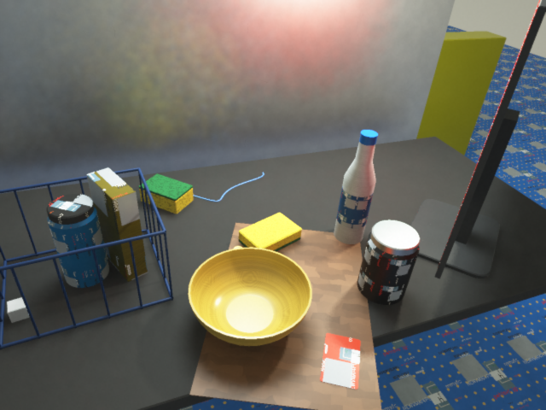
camera-to-sponge located at (270, 233) distance = 82 cm
farther target (the bowl located at (250, 295), pixel (310, 98)) = pixel (310, 98)
straight-line distance the sponge located at (270, 233) to the bowl located at (250, 295) = 15 cm
viewer distance to pixel (397, 356) = 138 cm
the bottle located at (357, 192) depth from viewpoint = 78 cm
pixel (363, 272)-pixel (166, 182) closer to camera = pixel (363, 272)
spatial distance pixel (397, 356) to the bottle located at (357, 192) = 83 cm
